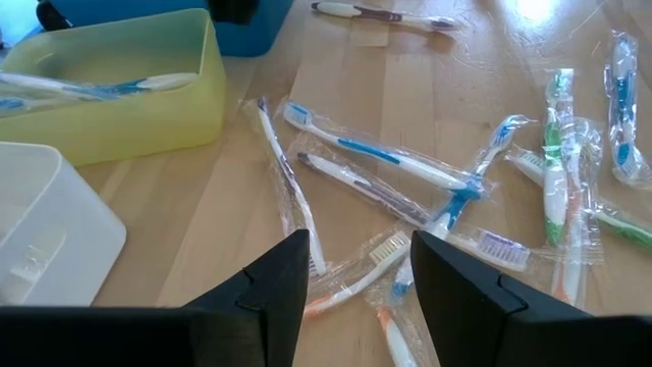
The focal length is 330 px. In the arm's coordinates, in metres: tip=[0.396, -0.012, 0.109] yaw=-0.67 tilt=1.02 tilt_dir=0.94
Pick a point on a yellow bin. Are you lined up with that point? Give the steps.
Yellow bin: at (114, 52)
Where the gripper would land if lowered straight down: (359, 333)
Offset right in the image ≈ -0.234 m
Offset up in the image ≈ 0.260 m
Image right, in the arm's axes = (cos(yaw), sin(yaw)) = (cos(-0.67), sin(-0.67)) = (0.784, -0.621)
Image up, in the arm's axes = (-sin(yaw), cos(yaw)) = (0.621, 0.784)
Move = offset right × image right + offset up × image up = -0.234 × (0.784, -0.621) + 0.260 × (0.621, 0.784) = (-0.022, 0.349) m
New position = tip + move = (0.396, -0.012) + (-0.022, 0.349) = (0.374, 0.337) m
Distance to move = √((-0.022)² + 0.349²) = 0.350 m
Lined up (within 0.02 m)? 0.350 ≥ 0.02, so no
